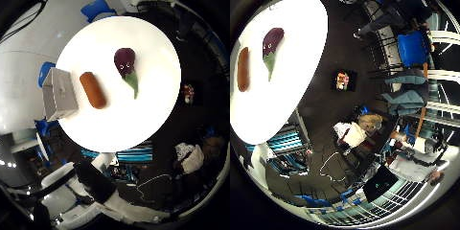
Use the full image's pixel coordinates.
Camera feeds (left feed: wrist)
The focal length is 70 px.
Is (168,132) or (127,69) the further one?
(168,132)

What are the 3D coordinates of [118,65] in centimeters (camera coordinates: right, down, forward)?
(1.6, -20.1, 25.7)

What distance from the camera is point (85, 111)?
434 mm

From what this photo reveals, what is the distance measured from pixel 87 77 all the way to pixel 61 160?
4208 mm

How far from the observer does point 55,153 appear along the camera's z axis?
8.563 feet

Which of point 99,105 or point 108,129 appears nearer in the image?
point 99,105

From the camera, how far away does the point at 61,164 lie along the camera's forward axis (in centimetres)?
264.4

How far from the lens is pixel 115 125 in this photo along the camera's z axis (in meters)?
0.368

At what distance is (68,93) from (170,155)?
1.336 m

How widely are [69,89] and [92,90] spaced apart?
243mm

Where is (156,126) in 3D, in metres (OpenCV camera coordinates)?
(0.182, 0.048, 0.290)

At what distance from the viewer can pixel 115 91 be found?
340 millimetres

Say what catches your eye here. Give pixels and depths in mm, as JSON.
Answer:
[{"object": "eggplant", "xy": [126, 66], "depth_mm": 246}, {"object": "sausage", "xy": [93, 89], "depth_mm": 307}, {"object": "round white table", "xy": [116, 134], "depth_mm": 373}, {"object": "container", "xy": [59, 94], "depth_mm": 345}]

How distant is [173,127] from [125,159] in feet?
2.210

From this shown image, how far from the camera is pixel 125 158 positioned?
0.444 metres

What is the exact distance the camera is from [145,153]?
1.286 ft

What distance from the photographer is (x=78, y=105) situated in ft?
1.489

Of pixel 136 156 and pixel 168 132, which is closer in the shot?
pixel 136 156
